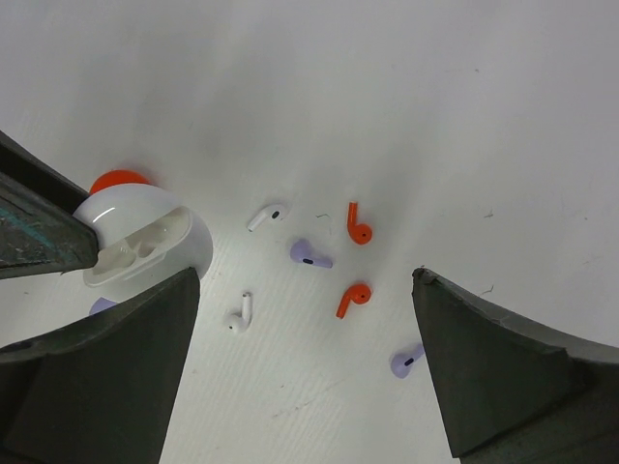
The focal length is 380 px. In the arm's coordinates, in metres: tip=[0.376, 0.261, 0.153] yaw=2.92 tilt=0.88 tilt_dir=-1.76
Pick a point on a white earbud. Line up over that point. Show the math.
White earbud: pixel (274, 213)
Spot straight below the gripper: (313, 254)
Offset right in the image ~ -0.031 m
Offset up in the image ~ 0.031 m
Image right, in the arm's axes = (cos(yaw), sin(yaw)) = (cos(2.92), sin(2.92)) = (-0.976, 0.220)
Image up, in the arm's axes = (-sin(yaw), cos(yaw)) = (-0.220, -0.976)
Move = offset right * image right + offset up * image up = -0.031 * (-0.976, 0.220) + 0.031 * (-0.220, -0.976) = (0.023, -0.037) m
Goal = tip + move = (0.376, 0.261) + (0.023, -0.037) = (0.399, 0.224) m
Distance to move = sqrt(0.023**2 + (-0.037)**2) = 0.044 m
Lined up already (within 0.02 m)? 0.044 >= 0.02, so no
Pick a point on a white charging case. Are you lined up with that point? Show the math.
White charging case: pixel (151, 237)
Spot straight below the gripper: (313, 254)
Offset right in the image ~ -0.056 m
Offset up in the image ~ 0.016 m
Image right, in the arm's axes = (cos(yaw), sin(yaw)) = (cos(2.92), sin(2.92)) = (-0.976, 0.220)
Image up, in the arm's axes = (-sin(yaw), cos(yaw)) = (-0.220, -0.976)
Move = offset right * image right + offset up * image up = -0.056 * (-0.976, 0.220) + 0.016 * (-0.220, -0.976) = (0.051, -0.028) m
Goal = tip + move = (0.376, 0.261) + (0.051, -0.028) = (0.427, 0.233) m
Distance to move = sqrt(0.051**2 + (-0.028)**2) = 0.058 m
Lined up (within 0.02 m)? 0.058 >= 0.02, so no
